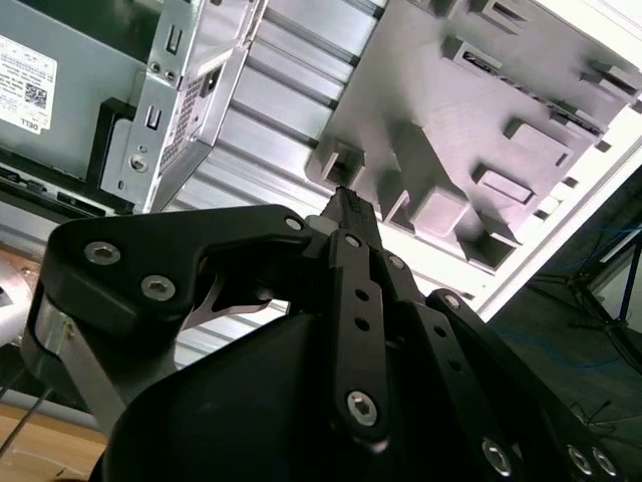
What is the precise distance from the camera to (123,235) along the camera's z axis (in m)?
0.08

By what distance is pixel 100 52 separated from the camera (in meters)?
0.19

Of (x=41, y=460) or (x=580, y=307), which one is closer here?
(x=41, y=460)

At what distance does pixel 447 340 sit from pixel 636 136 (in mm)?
378

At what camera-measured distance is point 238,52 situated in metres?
0.32

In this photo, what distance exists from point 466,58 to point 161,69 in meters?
0.23

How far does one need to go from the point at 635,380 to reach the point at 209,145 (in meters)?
2.14

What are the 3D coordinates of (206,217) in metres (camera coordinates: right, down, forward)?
(-0.029, -0.005, 0.101)

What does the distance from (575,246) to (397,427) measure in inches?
60.81

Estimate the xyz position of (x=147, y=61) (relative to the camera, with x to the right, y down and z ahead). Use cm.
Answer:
(-7.7, -7.9, 17.7)

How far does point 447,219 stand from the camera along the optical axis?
23.9cm

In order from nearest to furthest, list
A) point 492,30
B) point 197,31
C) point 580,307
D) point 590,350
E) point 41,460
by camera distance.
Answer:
1. point 197,31
2. point 492,30
3. point 41,460
4. point 580,307
5. point 590,350

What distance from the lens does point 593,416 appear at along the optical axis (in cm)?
186.8

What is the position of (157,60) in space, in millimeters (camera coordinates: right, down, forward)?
(-72, -79, 176)

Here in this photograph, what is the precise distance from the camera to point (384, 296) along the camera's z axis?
0.12 metres

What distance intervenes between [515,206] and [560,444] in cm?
34.4

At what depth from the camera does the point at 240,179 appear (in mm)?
389

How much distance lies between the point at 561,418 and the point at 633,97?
0.32 meters

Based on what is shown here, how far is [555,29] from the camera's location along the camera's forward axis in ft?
1.00

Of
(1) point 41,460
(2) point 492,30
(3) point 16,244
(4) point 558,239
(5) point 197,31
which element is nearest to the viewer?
(5) point 197,31

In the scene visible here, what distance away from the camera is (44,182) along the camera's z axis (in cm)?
21.3

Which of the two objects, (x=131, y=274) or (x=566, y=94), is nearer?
(x=131, y=274)

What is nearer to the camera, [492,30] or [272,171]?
[492,30]
